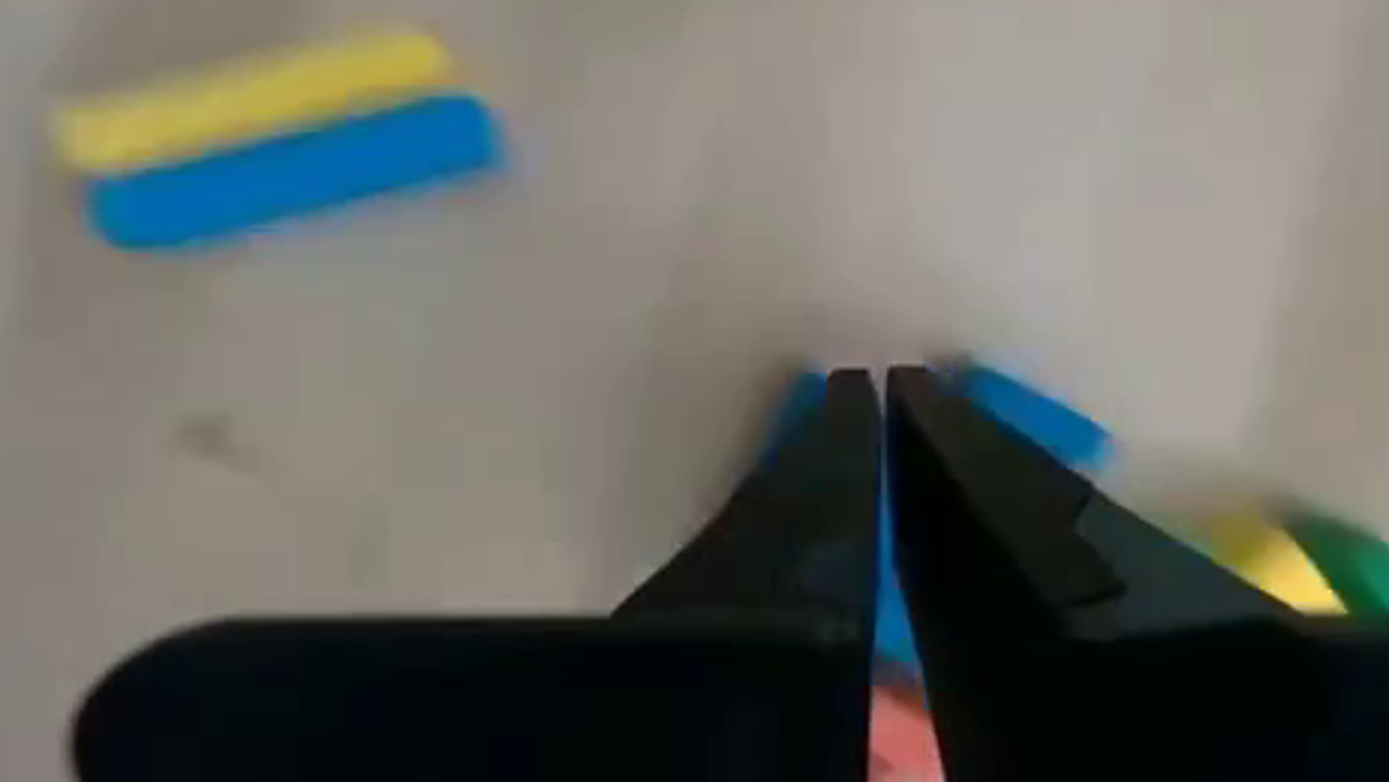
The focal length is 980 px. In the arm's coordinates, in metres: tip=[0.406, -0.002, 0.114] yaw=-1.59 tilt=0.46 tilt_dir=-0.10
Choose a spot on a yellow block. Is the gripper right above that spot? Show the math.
Yellow block: pixel (242, 100)
Where the gripper would land: (798, 398)
Gap right in the image ≈ -0.113 m
Gap up in the image ≈ 0.059 m
Image right, in the arm's axes = (cos(yaw), sin(yaw)) = (cos(-1.59), sin(-1.59)) = (-0.019, -1.000)
Image up, in the arm's axes = (-sin(yaw), cos(yaw)) = (1.000, -0.019)
Move = gap right · image right + gap up · image up = -0.113 · (-0.019, -1.000) + 0.059 · (1.000, -0.019) = (0.061, 0.112) m
Target = tip + move = (0.406, -0.002) + (0.061, 0.112) = (0.467, 0.110) m
Length of the move = √(0.061² + 0.112²) = 0.128 m
Lined up (within 0.02 m)? 0.128 ≥ 0.02, so no
